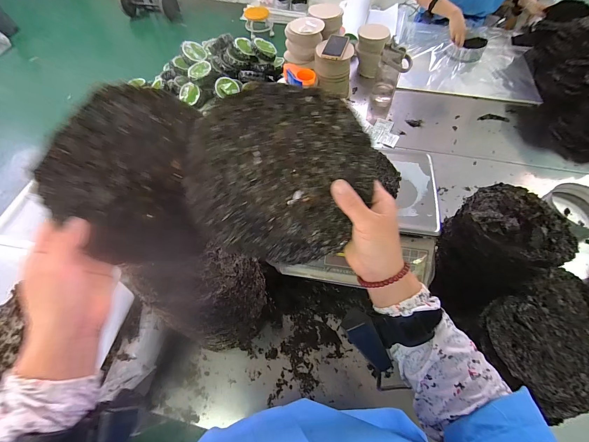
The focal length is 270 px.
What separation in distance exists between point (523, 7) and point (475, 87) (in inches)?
32.10

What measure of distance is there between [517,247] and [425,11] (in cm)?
161.3

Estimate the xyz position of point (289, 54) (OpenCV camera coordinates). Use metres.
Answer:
(-0.023, -0.764, 1.239)

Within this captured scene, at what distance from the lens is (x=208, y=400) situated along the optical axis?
66.3 cm

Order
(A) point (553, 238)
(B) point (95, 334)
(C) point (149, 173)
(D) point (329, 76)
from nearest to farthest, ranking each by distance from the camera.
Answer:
1. (B) point (95, 334)
2. (C) point (149, 173)
3. (A) point (553, 238)
4. (D) point (329, 76)

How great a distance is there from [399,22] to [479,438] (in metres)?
2.03

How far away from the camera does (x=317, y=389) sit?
2.212ft

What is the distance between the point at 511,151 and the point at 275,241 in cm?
129.9

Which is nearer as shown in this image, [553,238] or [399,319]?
[399,319]

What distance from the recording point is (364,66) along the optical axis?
135.8 cm

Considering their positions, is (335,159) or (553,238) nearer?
(335,159)

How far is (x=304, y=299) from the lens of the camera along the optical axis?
769 mm

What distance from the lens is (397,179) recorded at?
0.58 m

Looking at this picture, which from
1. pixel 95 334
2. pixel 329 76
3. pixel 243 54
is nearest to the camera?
pixel 95 334

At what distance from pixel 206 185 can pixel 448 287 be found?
0.66 meters

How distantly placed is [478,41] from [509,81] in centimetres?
26.6

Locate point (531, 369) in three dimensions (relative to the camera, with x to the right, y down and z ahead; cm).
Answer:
(42.8, 26.9, 48.8)

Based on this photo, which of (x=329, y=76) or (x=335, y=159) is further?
(x=329, y=76)

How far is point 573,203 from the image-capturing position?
3.207ft

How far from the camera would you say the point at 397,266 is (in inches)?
11.12

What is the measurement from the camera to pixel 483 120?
1201mm

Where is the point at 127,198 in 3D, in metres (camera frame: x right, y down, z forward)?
(-0.179, -0.025, 0.289)

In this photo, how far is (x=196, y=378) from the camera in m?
0.69
